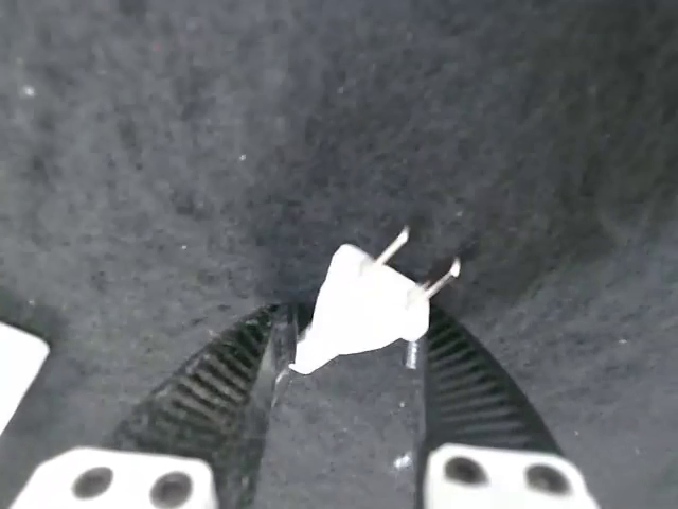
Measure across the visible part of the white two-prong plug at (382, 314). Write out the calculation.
True size: about 2.6 cm
Endpoints: (322, 285), (424, 334)
Apparent size = sqrt((424 - 322)^2 + (334 - 285)^2) = 113 px
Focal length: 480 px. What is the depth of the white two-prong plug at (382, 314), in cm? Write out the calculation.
Distance = focal length * true size / apparent size = 480 * 2.6 / 113 = 11.0 cm
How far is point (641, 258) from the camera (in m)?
0.108
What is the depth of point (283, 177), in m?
0.095
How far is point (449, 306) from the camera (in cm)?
11.5
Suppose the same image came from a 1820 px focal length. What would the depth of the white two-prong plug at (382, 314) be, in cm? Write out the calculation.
Distance = focal length * true size / apparent size = 1820 * 2.6 / 113 = 41.9 cm
